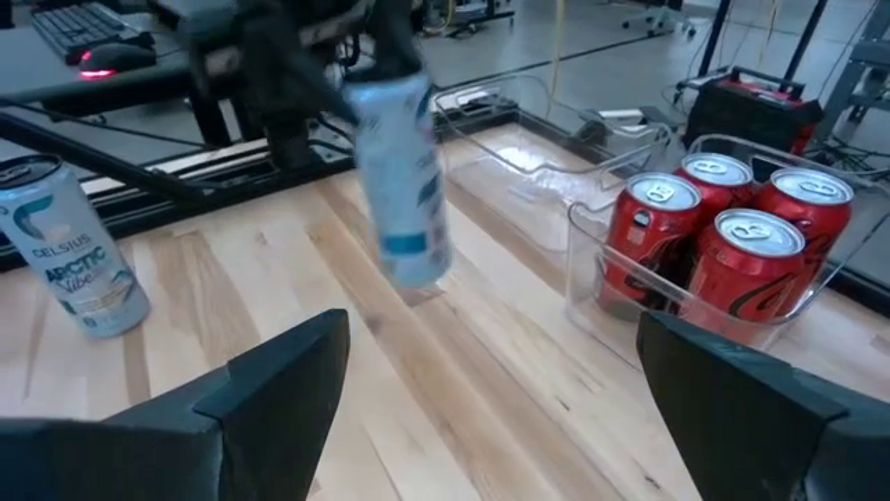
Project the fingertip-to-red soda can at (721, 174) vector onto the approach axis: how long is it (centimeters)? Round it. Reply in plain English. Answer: The red soda can at (721, 174) lies ahead of the gripper tips, along the gripper axis, by 27 centimetres.
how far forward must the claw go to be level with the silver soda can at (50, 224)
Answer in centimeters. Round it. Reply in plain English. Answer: Along where the gripper points, the separation between its tips and the silver soda can at (50, 224) is 23 centimetres.
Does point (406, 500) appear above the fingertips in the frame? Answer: No.
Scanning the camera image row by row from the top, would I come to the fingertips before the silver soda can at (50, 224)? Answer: No.
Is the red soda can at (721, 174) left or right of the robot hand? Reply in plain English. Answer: Aligning the TCP with the red soda can at (721, 174) requires a shift to the right.
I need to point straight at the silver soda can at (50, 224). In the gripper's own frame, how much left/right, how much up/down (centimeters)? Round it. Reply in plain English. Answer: The alignment correction needed for the silver soda can at (50, 224) in the gripper's own frame is 32 centimetres to the left and 4 centimetres down.
